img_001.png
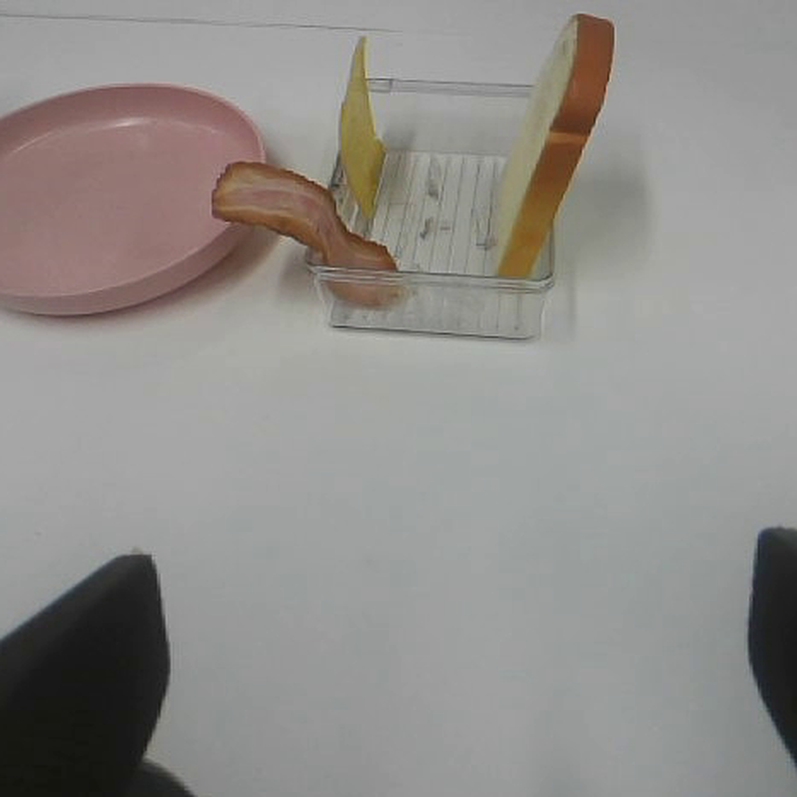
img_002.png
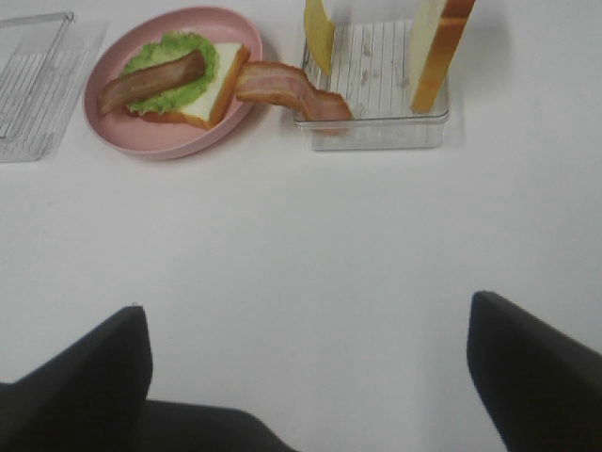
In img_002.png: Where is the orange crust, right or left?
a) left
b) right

a

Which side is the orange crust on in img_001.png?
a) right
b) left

a

